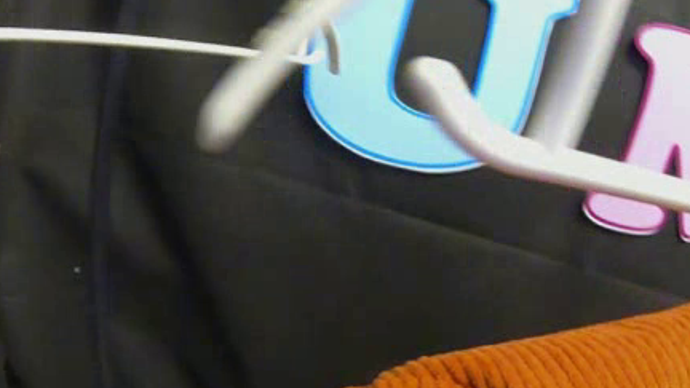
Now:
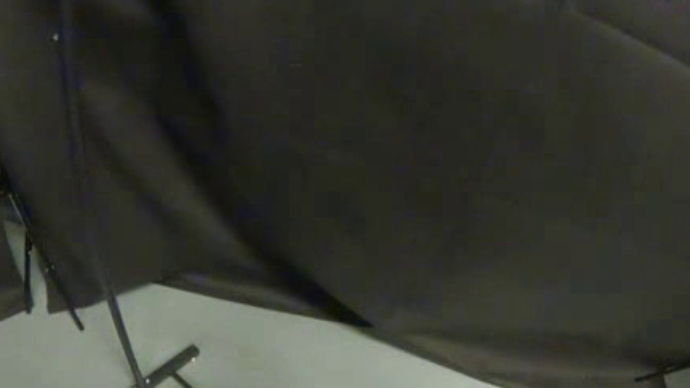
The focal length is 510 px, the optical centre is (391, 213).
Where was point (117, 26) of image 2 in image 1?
[141, 269]
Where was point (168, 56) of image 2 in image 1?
[192, 305]
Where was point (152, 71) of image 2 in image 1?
[176, 316]
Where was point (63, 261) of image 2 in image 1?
out of view
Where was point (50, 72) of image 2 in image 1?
[71, 303]
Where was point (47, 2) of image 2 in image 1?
[69, 234]
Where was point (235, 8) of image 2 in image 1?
[261, 269]
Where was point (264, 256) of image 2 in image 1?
out of view
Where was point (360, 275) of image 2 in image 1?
out of view
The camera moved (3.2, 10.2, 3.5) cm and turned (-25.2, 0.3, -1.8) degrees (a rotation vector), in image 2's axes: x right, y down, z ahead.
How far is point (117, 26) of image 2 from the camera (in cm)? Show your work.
Same point in image 1: (141, 269)
Lens distortion: too large to triangulate
Estimated depth: about 67.4 cm
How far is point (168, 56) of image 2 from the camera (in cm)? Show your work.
Same point in image 1: (192, 305)
Lens distortion: too large to triangulate
Estimated depth: about 72.5 cm
